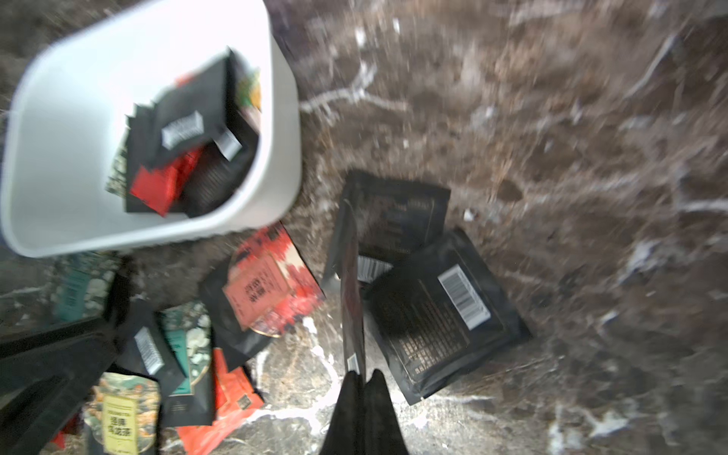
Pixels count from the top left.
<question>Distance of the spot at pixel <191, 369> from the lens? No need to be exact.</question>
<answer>20 cm.</answer>
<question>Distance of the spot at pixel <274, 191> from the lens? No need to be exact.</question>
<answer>17 cm.</answer>
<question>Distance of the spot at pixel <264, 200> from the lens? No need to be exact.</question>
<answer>17 cm.</answer>
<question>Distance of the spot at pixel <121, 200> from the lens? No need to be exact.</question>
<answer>25 cm.</answer>
